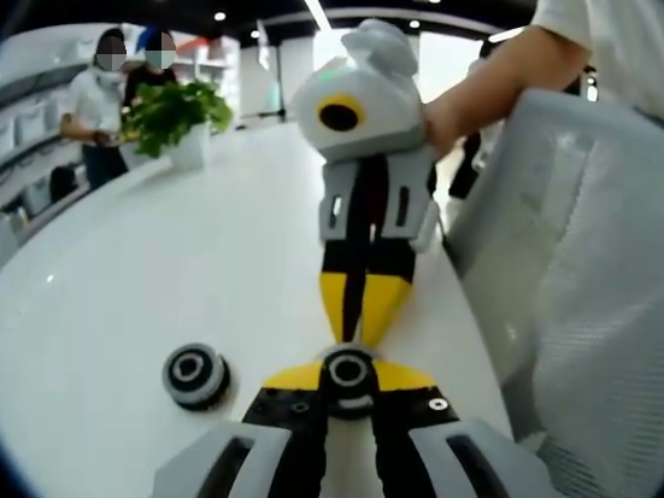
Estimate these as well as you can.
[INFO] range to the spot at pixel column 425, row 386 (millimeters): 82
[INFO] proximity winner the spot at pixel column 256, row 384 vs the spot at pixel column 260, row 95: spot at pixel column 256, row 384
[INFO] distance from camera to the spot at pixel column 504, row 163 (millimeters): 194
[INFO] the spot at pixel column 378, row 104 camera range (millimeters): 121
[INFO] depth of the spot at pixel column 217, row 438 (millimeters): 50
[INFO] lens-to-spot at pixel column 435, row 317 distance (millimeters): 170
